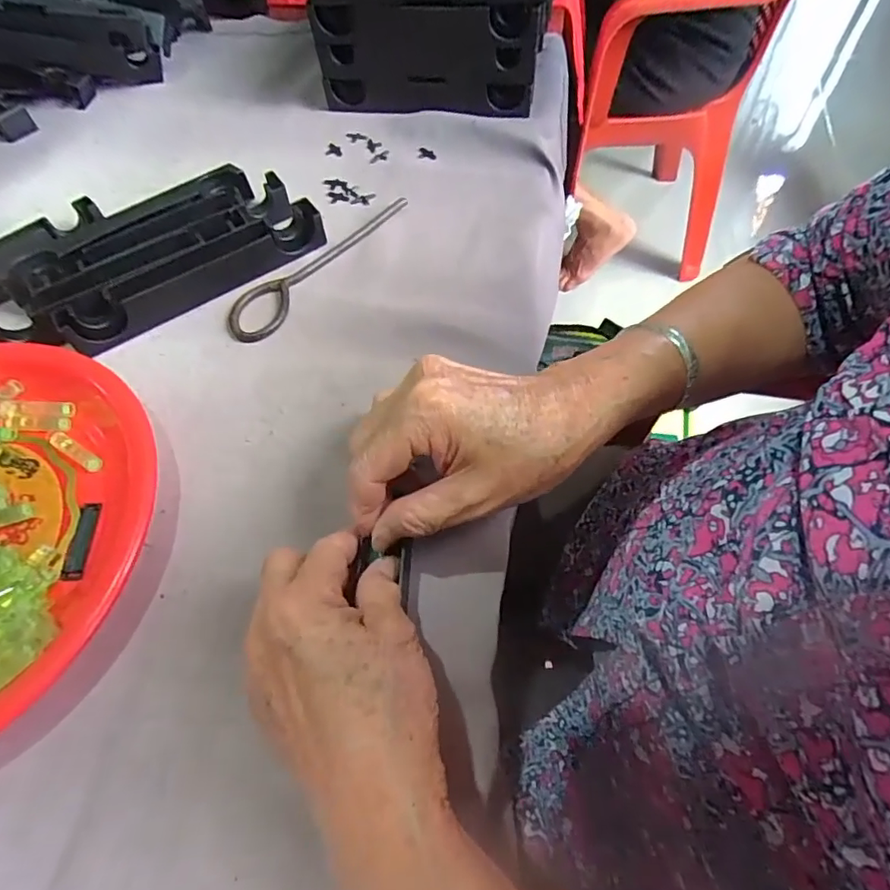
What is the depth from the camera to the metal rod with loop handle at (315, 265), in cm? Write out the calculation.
Edge pixels: (235, 340), (402, 197)
Physical size across the view ~ 16.9 cm
Size in the image = sqrt((402 - 235)**2 + (340 - 197)**2) = 220 px
Focal length ~ 540 px
Depth = focal length * physical size / size in the image = 540 * 16.9 / 220 = 41.5 cm
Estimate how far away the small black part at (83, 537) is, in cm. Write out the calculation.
Edge pixels: (93, 503), (69, 581)
Physical size across the view ~ 4.6 cm
Size in the image = sqrt((93 - 69)**2 + (581 - 503)**2) = 82 px
Depth = focal length * physical size / size in the image = 540 * 4.6 / 82 = 30.3 cm
